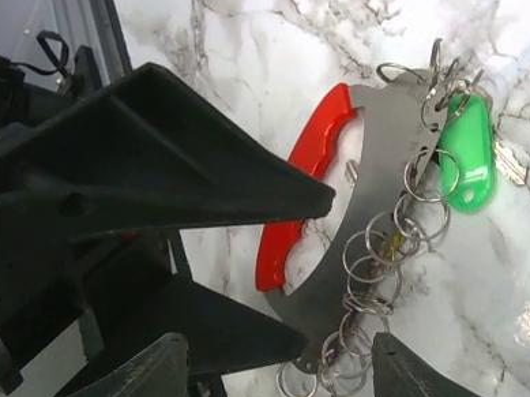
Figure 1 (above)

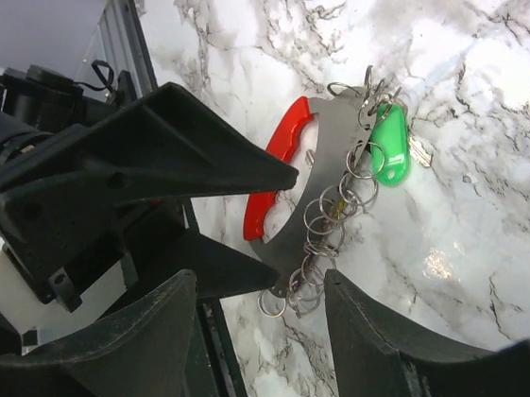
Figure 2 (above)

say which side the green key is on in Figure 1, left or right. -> right
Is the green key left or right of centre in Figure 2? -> right
